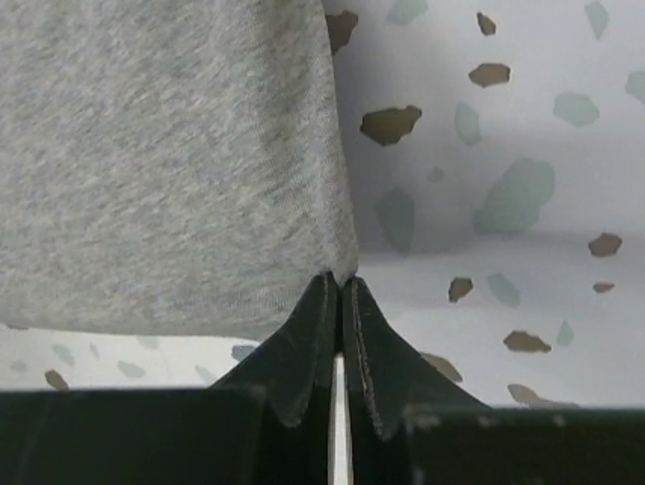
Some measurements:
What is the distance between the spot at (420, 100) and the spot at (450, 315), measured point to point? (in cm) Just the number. 6.7
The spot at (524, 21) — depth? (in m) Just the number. 0.139
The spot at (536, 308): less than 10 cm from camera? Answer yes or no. no
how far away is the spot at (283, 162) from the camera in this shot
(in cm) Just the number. 16.0
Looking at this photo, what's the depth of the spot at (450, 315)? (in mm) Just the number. 185
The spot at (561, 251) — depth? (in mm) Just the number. 159
